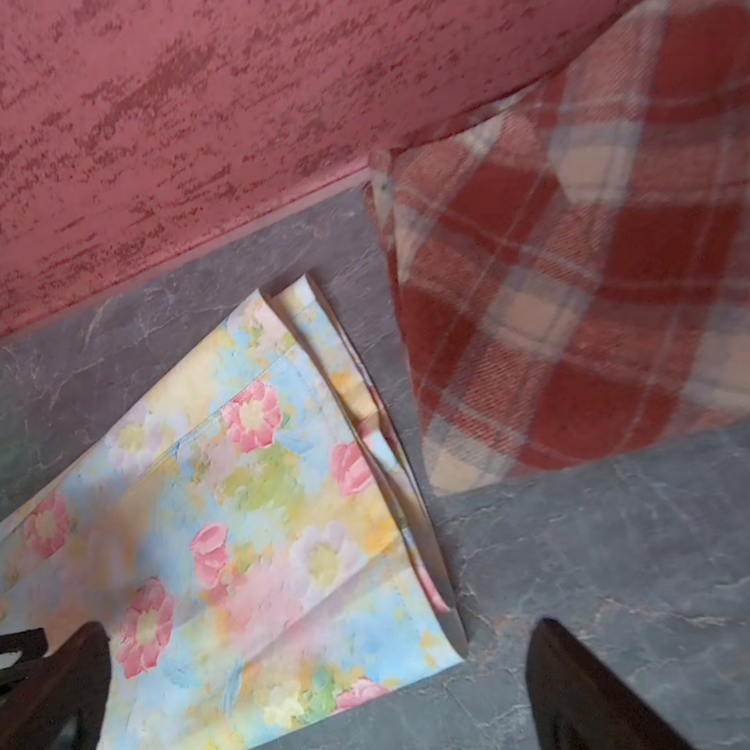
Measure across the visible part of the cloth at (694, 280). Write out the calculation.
Actual size: about 19.5 cm
Endpoints: (620, 19), (734, 421)
Apparent size = sqrt((734 - 620)^2 + (421 - 19)^2) = 418 px
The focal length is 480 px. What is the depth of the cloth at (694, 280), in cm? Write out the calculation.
Depth = focal length * actual size / apparent size = 480 * 19.5 / 418 = 22.4 cm
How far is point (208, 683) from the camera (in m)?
0.284
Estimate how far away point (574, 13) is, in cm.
30.0
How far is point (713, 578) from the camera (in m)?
0.209
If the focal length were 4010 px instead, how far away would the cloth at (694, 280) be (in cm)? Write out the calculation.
Depth = focal length * actual size / apparent size = 4010 * 19.5 / 418 = 187.1 cm
